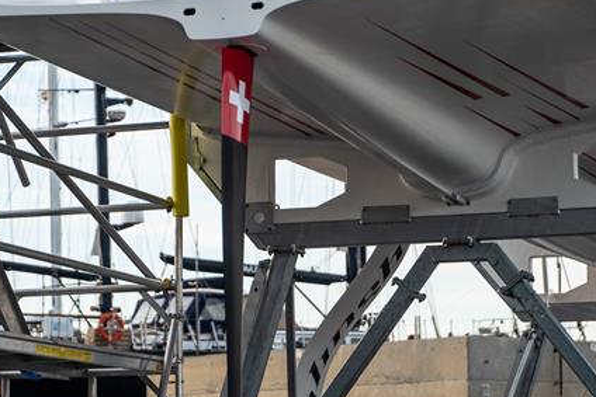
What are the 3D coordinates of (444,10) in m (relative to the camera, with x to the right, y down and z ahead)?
(0.86, -1.11, 10.03)

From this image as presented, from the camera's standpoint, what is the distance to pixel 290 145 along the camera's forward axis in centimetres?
1289

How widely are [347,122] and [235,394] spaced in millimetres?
2242

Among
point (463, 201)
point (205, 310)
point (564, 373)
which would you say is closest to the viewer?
point (463, 201)

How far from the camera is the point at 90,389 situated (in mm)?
14686

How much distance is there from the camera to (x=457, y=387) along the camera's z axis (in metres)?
31.0

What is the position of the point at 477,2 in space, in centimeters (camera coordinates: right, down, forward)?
(103, -113, 985)

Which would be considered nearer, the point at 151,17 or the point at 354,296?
the point at 151,17

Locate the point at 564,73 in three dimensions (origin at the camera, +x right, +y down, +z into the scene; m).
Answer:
(1.76, -0.83, 11.31)

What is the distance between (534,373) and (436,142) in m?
5.11

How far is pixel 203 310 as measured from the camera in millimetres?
41566

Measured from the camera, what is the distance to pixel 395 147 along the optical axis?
11.6 m

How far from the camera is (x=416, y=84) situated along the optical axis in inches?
443

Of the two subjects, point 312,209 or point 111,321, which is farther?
point 111,321

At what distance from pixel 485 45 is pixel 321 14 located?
131 cm

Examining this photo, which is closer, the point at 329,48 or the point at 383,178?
the point at 329,48

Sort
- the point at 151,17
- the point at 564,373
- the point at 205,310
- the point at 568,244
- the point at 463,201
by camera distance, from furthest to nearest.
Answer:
the point at 205,310 → the point at 564,373 → the point at 568,244 → the point at 463,201 → the point at 151,17

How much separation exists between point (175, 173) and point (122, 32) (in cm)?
293

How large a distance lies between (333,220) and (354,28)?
8.45 feet

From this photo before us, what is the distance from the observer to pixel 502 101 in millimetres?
11686

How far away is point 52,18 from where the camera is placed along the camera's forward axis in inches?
416

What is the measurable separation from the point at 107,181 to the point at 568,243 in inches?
202

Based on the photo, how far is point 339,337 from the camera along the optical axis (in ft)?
44.4
